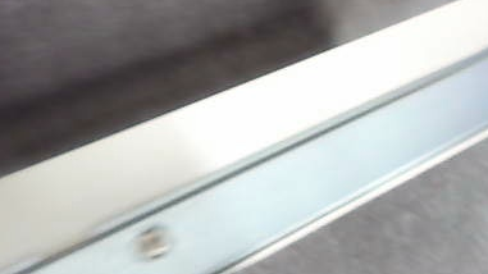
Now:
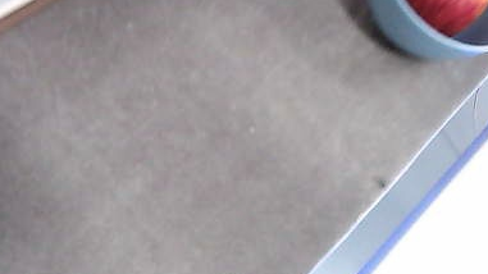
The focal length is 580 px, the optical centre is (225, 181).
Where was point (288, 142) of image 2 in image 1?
out of view
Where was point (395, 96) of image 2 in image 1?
out of view
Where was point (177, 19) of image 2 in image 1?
[464, 215]
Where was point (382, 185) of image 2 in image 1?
out of view
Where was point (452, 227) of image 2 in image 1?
out of view
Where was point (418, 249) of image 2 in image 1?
out of view
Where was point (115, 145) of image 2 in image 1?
out of view
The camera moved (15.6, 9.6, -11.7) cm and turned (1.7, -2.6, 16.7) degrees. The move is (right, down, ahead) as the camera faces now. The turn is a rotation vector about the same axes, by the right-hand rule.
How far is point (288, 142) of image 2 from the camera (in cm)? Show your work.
Same point in image 1: out of view, so can't triangulate
Depth by eye ≈ 38.6 cm
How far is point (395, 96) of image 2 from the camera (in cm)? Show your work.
Same point in image 1: out of view, so can't triangulate
Depth by eye ≈ 42.2 cm
